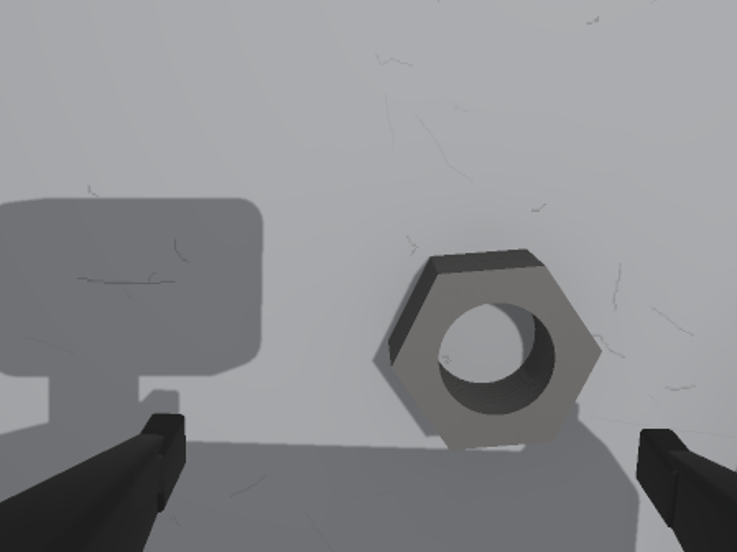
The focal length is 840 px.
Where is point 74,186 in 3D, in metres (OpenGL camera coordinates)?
(-0.066, 0.020, -0.189)

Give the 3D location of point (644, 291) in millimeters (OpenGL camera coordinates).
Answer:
(64, -4, -196)

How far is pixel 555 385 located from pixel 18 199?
126 millimetres

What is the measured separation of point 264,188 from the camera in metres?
0.190

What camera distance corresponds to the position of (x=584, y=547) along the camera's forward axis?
0.686 ft

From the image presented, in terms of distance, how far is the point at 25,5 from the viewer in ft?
0.594

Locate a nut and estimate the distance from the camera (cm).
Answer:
[514, 396], 18.7 cm

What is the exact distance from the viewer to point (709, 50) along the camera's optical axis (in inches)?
7.27

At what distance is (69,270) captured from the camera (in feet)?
0.635

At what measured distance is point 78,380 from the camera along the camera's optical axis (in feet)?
0.653

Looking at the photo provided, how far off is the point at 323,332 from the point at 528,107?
70 millimetres

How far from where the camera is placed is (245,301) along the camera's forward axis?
0.195 m

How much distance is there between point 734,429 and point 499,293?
0.245ft

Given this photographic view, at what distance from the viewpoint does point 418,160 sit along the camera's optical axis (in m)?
0.189
